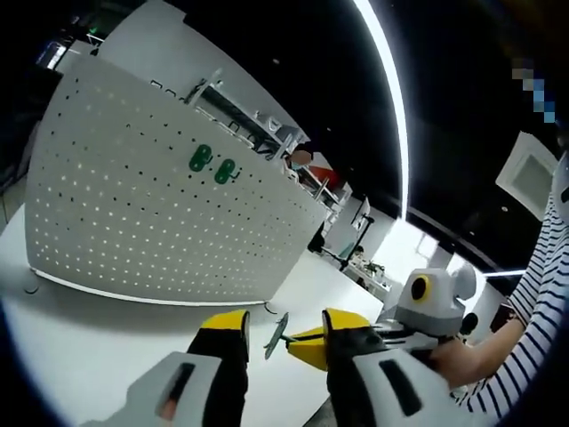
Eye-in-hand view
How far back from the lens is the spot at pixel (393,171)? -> Roughly 343 cm
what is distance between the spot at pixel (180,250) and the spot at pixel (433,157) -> Roughly 342 cm
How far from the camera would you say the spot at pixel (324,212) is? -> Roughly 57 cm
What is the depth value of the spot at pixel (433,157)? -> Roughly 221 cm
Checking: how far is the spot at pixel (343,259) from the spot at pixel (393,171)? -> Roughly 255 cm
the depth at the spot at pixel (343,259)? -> Roughly 216 cm
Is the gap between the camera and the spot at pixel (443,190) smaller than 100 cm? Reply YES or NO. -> NO
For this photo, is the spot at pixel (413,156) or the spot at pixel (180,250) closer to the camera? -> The spot at pixel (180,250)
